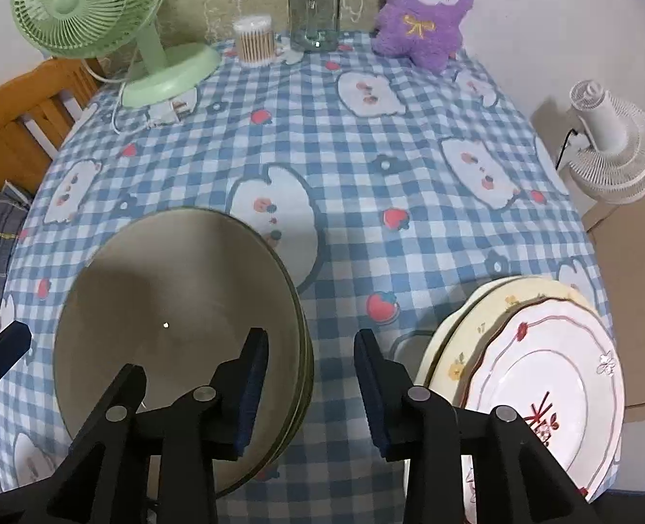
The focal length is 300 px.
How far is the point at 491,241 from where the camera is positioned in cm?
23.6

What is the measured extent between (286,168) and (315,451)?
0.769ft

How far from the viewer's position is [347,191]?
25.5cm

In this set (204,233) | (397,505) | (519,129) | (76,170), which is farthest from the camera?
(519,129)

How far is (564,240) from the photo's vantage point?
24.4 centimetres

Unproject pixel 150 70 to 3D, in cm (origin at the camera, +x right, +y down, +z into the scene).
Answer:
(-25.4, -28.9, 31.9)

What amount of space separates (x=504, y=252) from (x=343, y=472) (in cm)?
22.1

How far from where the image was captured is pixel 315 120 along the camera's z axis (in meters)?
0.295

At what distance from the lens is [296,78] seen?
327mm

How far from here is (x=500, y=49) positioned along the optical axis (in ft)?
1.339

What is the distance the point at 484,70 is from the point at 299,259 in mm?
482

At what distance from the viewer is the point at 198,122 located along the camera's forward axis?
0.295m

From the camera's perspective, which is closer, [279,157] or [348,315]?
[348,315]

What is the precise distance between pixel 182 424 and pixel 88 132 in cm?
44.8

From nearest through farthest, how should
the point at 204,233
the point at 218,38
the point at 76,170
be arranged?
the point at 204,233, the point at 76,170, the point at 218,38

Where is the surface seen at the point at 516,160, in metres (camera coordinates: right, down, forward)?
(0.238, -0.124, 0.290)

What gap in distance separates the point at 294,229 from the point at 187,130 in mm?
188

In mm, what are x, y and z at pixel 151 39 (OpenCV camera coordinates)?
(-238, -319, 279)

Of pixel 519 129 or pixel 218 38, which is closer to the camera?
pixel 519 129

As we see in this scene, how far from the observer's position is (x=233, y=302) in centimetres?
13.8

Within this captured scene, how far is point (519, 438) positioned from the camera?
54 millimetres

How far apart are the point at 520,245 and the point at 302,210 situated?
0.678 ft

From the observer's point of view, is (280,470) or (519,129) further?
(519,129)
